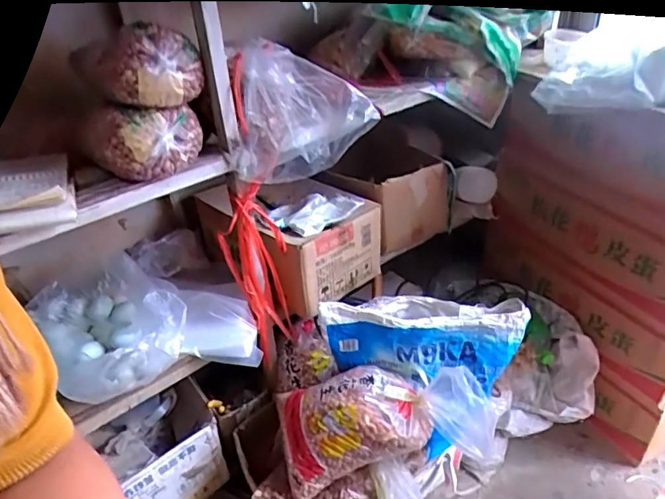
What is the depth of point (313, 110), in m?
0.800
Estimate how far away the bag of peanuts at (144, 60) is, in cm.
72.8
